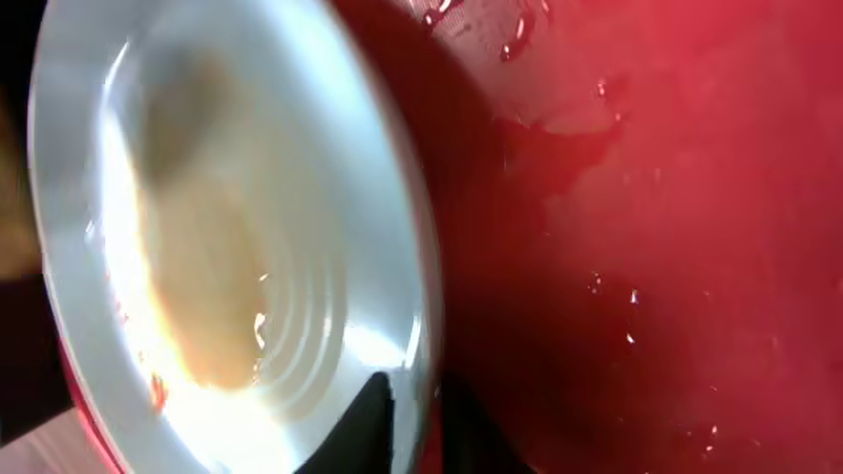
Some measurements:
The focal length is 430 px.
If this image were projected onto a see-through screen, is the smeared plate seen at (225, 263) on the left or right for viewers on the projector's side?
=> Left.
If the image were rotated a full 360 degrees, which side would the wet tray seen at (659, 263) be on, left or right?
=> Right.
